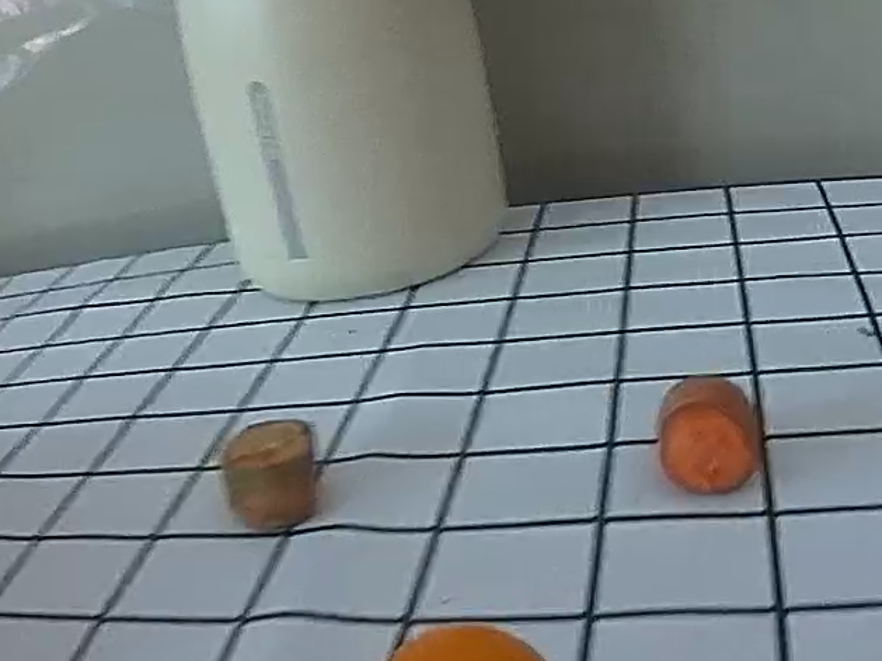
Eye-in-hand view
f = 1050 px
To protect a centred gripper from the orange stub located at [706, 427], on which side should a bumper pad go, right or left? right
Putting the orange stub located at [706, 427] and the cream thermos jug located at [331, 47] in a lunchbox without changing their sideways order in the image, on which side does the cream thermos jug located at [331, 47] end up: left or right? left
